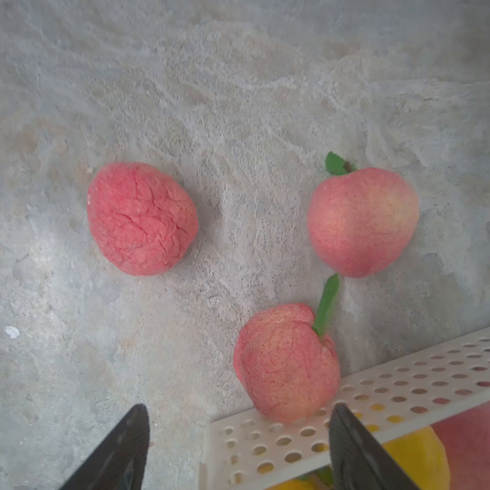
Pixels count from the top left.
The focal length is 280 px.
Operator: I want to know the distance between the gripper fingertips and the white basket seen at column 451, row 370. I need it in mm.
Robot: 158 millimetres.
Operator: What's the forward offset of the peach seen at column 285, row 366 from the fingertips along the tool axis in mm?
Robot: 50 millimetres.
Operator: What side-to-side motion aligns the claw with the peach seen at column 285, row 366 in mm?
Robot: 26 millimetres right.
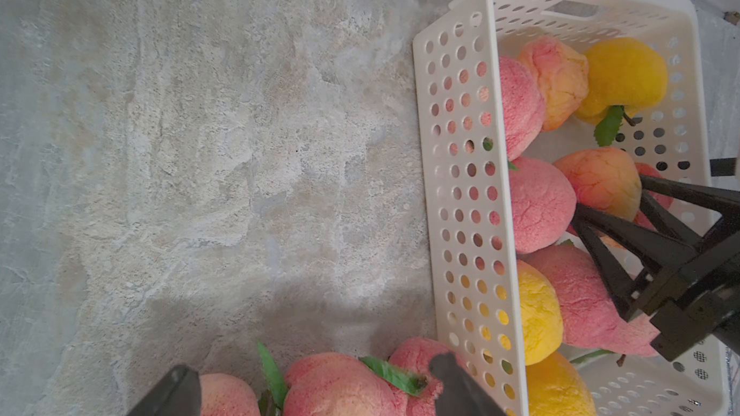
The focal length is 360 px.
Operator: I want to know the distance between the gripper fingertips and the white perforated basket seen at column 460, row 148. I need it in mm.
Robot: 189 millimetres.
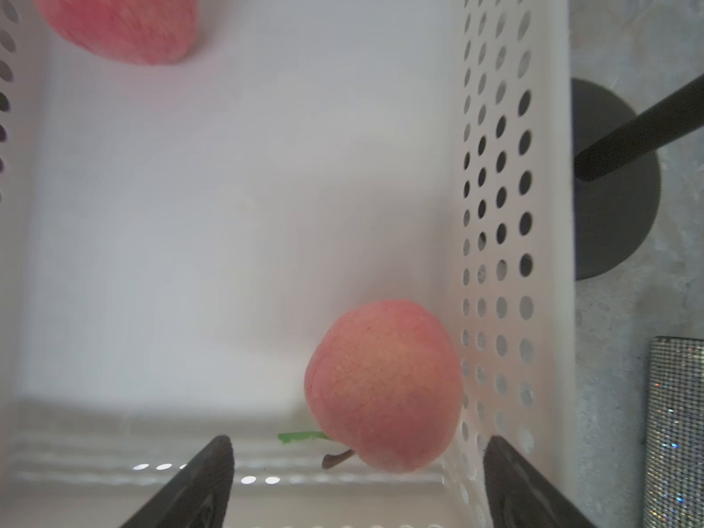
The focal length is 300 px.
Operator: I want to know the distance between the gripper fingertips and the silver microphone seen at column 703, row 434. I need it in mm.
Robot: 185 millimetres.
